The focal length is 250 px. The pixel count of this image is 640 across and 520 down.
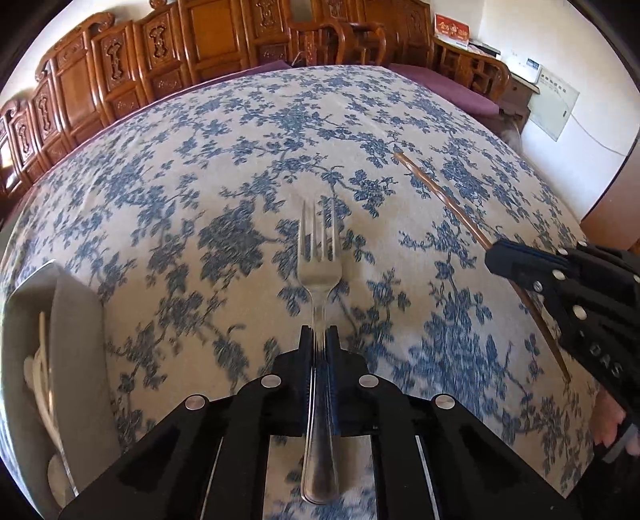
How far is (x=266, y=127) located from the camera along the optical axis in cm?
25.2

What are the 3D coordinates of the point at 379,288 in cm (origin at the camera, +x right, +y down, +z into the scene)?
(3.7, 1.0, 15.0)

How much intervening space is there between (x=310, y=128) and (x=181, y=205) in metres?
0.167

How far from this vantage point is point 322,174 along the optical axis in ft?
0.670

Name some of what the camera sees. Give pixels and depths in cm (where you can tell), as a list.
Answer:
- metal fork (319, 268): 15.5 cm
- chopstick (440, 196): 19.5 cm
- grey utensil tray (76, 320)

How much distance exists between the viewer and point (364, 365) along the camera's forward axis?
0.093 metres

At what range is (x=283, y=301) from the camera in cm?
14.6

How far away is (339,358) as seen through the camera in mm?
95

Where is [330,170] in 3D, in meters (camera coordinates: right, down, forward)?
(0.010, -0.091, 0.208)

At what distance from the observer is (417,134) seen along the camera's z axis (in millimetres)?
254

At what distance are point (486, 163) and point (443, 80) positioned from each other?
3.189 ft

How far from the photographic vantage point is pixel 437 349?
13.1 centimetres

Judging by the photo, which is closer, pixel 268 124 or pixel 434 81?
pixel 268 124

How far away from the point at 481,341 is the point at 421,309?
0.161 feet

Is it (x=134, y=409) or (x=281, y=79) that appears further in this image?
(x=281, y=79)

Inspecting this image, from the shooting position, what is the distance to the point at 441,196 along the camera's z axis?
19.5cm

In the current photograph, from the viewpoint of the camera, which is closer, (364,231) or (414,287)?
(414,287)

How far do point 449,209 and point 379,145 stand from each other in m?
0.107
